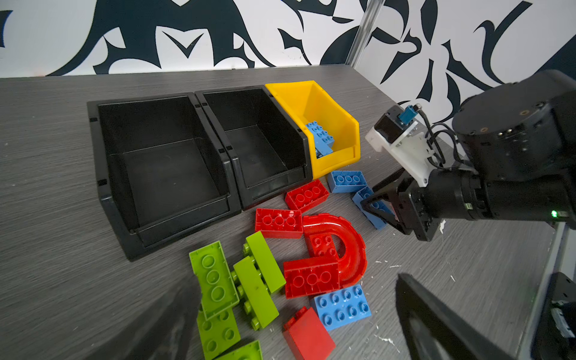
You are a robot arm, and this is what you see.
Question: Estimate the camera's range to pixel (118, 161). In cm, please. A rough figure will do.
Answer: 26 centimeters

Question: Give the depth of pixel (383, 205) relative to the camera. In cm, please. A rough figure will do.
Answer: 32 centimeters

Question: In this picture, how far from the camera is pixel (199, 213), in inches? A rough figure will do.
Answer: 9 inches

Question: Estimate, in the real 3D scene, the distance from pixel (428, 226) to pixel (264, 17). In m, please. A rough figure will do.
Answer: 0.59 meters

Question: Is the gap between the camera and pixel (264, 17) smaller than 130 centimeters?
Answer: Yes

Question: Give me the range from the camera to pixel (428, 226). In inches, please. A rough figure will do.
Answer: 10 inches

